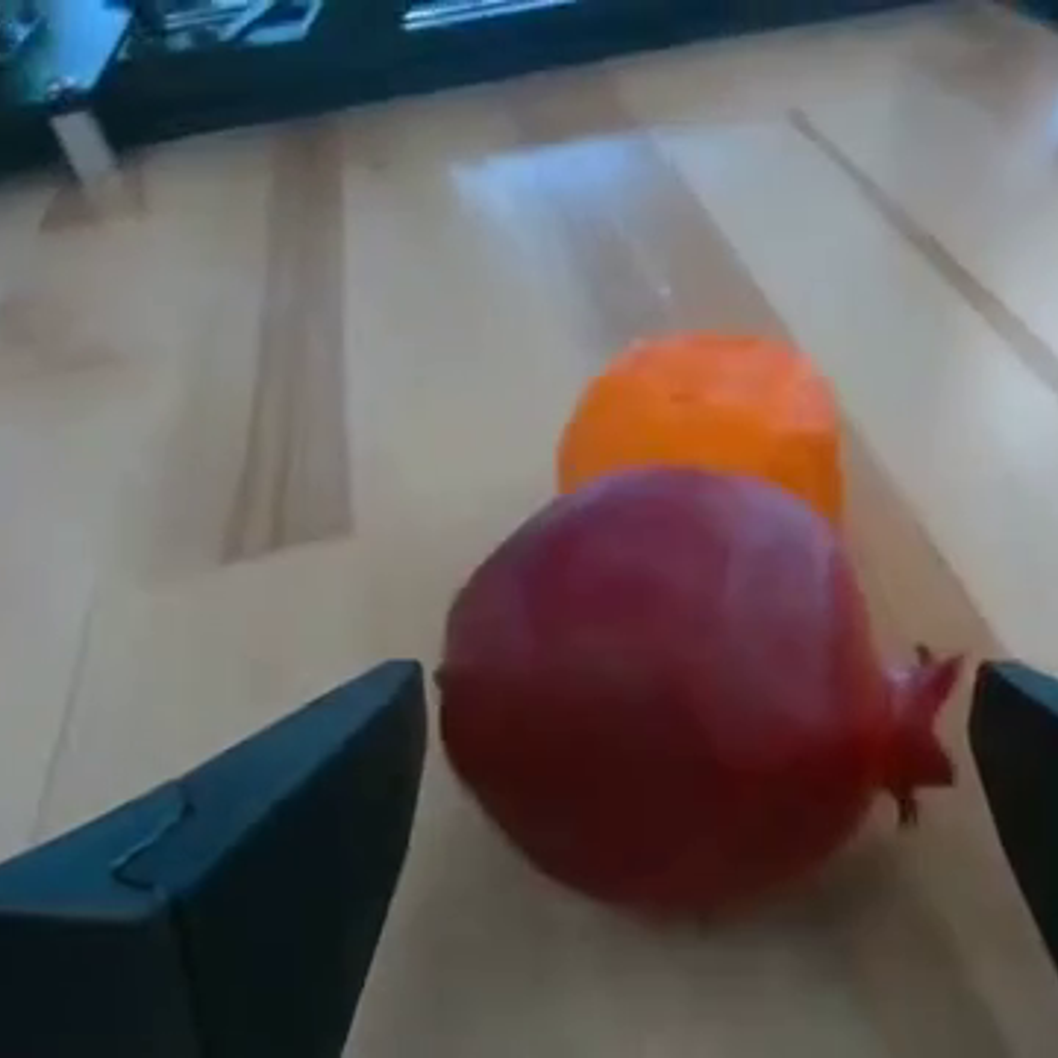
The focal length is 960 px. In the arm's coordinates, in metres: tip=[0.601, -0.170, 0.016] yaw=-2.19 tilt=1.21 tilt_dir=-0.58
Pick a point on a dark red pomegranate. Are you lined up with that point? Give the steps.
Dark red pomegranate: at (724, 768)
Spot straight below the gripper: (726, 791)
Offset right in the image ≈ 0.000 m
Offset up in the image ≈ -0.017 m (measured parallel to the ground, though from here the point appears above the landing spot)
Image right, in the arm's axes = (cos(yaw), sin(yaw)) = (cos(-2.19), sin(-2.19)) = (-0.580, -0.814)
Image up, in the arm's axes = (-sin(yaw), cos(yaw)) = (0.814, -0.580)
Move = offset right × image right + offset up × image up = 0.000 × (-0.580, -0.814) + (-0.017) × (0.814, -0.580) = (-0.014, 0.010) m
Goal = tip + move = (0.601, -0.170) + (-0.014, 0.010) = (0.587, -0.160) m
Distance to move = √((-0.014)² + 0.010²) = 0.017 m
Lined up (within 0.02 m)? 0.017 < 0.02, so yes
